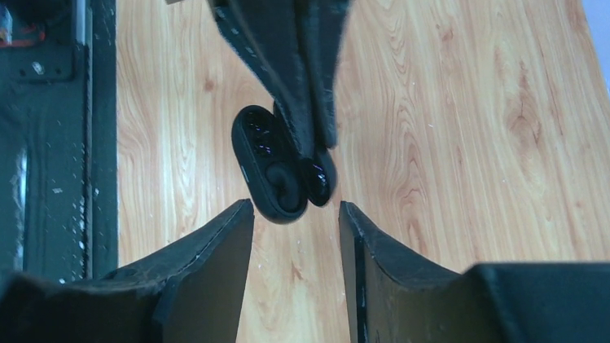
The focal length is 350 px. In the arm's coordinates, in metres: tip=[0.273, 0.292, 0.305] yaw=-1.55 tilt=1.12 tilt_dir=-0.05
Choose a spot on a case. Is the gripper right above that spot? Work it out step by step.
Case: pixel (267, 165)
Spot straight below the gripper: (289, 216)
Gap right in the picture ≈ -0.011 m
Gap up in the picture ≈ 0.026 m
Picture right, in the arm's axes = (cos(yaw), sin(yaw)) = (cos(-1.55), sin(-1.55)) = (0.021, -1.000)
Picture up, in the arm's axes = (-sin(yaw), cos(yaw)) = (1.000, 0.021)
Move = gap right × picture right + gap up × picture up = -0.011 × (0.021, -1.000) + 0.026 × (1.000, 0.021) = (0.026, 0.012) m
Target = tip + move = (0.273, 0.292) + (0.026, 0.012) = (0.299, 0.304) m
Distance to move = √(0.026² + 0.012²) = 0.029 m
Lined up (within 0.02 m)? 0.029 ≥ 0.02, so no
